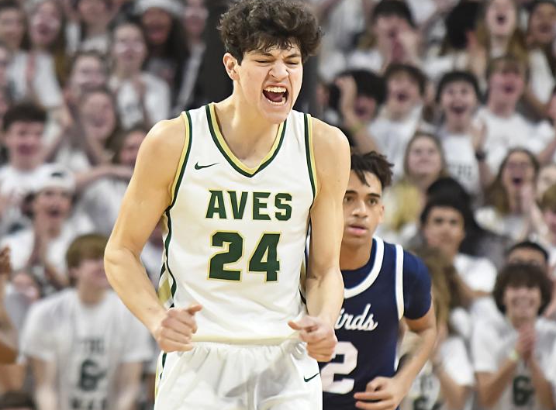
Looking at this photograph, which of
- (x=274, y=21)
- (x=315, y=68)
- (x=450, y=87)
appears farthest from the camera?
(x=450, y=87)

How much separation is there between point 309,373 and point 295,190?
608mm

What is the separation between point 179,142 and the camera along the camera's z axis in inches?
341

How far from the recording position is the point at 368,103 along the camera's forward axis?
1899cm

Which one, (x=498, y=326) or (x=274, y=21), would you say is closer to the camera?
(x=274, y=21)

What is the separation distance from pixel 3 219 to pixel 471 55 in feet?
14.9

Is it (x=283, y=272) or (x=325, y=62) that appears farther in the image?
(x=325, y=62)

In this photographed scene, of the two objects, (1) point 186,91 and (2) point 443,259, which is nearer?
(2) point 443,259

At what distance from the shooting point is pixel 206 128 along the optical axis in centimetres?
882

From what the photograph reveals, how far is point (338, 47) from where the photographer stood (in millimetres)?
21536

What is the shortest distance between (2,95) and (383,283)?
8793mm

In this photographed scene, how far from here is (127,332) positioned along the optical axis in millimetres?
15226

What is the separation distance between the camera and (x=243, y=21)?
8580 mm

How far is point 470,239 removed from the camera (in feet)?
53.8

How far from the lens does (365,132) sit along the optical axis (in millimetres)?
18461

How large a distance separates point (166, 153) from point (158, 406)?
32.8 inches

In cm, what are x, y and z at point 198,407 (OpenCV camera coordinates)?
(-26, 65, 854)

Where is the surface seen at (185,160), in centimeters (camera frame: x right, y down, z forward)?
(-30, -15, 867)

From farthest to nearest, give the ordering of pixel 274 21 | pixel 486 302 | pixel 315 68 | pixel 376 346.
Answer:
pixel 486 302 → pixel 315 68 → pixel 376 346 → pixel 274 21

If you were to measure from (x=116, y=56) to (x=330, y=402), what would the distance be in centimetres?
988

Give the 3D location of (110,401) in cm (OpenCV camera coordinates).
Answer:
(-95, 111, 1500)

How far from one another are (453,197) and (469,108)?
246cm

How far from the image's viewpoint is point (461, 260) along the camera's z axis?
16121 mm
